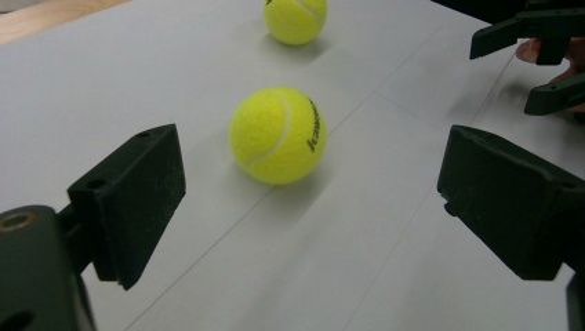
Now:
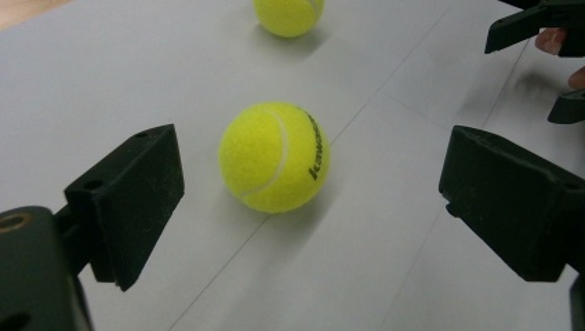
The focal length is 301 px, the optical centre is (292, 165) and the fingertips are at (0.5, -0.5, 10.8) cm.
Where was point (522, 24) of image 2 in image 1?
[501, 33]
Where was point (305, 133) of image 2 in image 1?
[305, 110]
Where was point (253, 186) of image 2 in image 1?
[258, 153]
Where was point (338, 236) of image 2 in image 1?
[333, 210]
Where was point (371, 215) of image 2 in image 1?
[364, 195]
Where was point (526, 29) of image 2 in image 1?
[505, 38]
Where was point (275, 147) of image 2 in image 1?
[279, 119]
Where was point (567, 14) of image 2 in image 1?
[540, 26]
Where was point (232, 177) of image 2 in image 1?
[240, 146]
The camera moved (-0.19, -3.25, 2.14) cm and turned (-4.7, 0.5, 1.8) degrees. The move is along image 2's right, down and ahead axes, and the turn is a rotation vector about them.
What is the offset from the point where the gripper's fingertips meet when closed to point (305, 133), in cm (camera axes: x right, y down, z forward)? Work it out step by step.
In image 1: (305, 110)
Lens distortion: small
Without the rotation = (305, 110) rotated by (4.7, -0.5, -1.8) degrees = (300, 84)
Disparity in y = 84 − 133 = -49 px
Pixels from centre = 84 − 165 = -81 px
Depth = (focal length × move down − pixels from centre × move ahead) / disparity = (301 × (-3.25) − (-81) × 2.14) / (-49) = (-978.25 − (-173.34)) / (-49) = -804.91 / (-49) = 16.4 cm
Right of the camera = (x − centre x) × depth / focal length = (305 − 292) × 16.4 / 301 = 0.7 cm
Down from the camera = (y − centre y) × depth / focal length = (133 − 165) × 16.4 / 301 = -1.7 cm
From the fingertips = (right, down, depth) − fingertips = (0.7, -1.7, 16.4) − (0.5, -0.5, 10.8) = (0.2, -1.2, 5.6) cm
Between the fingers? no
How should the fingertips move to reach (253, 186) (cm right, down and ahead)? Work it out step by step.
In image 1: (258, 153)
Lens distortion: small
Without the rotation = (258, 153) rotated by (4.7, -0.5, -1.8) degrees = (254, 129)
Disparity in y = 129 − 186 = -57 px
Pixels from centre = 129 − 165 = -36 px
Depth = (focal length × move down − pixels from centre × move ahead) / disparity = (301 × (-3.25) − (-36) × 2.14) / (-57) = (-978.25 − (-77.04)) / (-57) = -901.21 / (-57) = 15.8 cm
Right of the camera = (x − centre x) × depth / focal length = (253 − 292) × 15.8 / 301 = -2.0 cm
Down from the camera = (y − centre y) × depth / focal length = (186 − 165) × 15.8 / 301 = 1.1 cm
From the fingertips = (right, down, depth) − fingertips = (-2.0, 1.1, 15.8) − (0.5, -0.5, 10.8) = (-2.5, 1.6, 5.0) cm
Between the fingers? no
